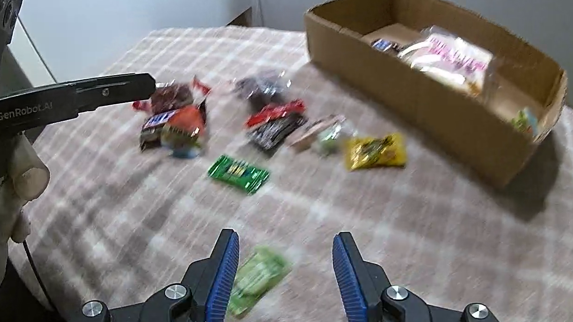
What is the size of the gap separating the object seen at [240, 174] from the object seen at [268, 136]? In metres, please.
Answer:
0.018
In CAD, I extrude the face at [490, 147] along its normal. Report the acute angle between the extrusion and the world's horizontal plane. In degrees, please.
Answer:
5
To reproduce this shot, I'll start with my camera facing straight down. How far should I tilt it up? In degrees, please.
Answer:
40
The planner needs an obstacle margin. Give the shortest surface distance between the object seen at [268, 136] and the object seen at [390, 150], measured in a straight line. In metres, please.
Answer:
0.047
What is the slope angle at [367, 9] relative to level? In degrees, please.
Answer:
79
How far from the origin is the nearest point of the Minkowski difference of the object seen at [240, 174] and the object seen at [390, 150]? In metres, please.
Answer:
0.061
